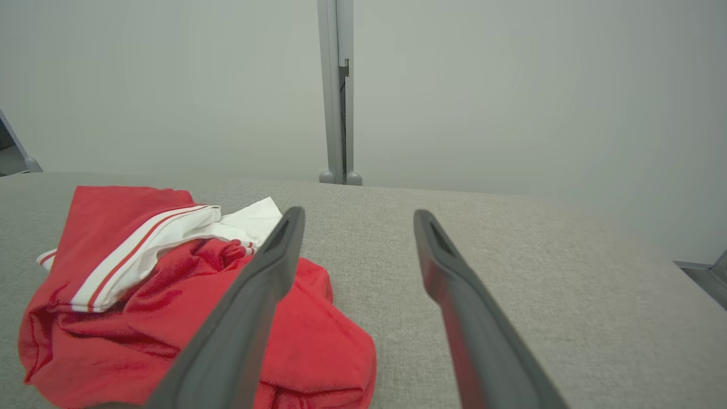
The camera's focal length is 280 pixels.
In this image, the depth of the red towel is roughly 5.8 in.
